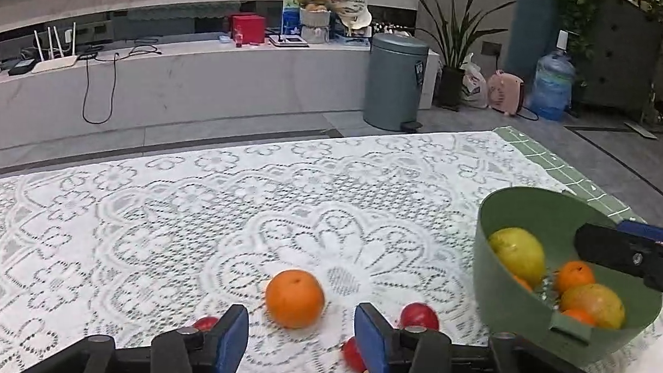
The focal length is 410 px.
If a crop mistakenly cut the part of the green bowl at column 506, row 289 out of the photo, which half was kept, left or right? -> left
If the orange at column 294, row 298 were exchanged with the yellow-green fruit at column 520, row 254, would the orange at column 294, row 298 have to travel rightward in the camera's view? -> yes
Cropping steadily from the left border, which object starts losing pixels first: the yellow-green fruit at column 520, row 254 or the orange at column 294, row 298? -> the orange
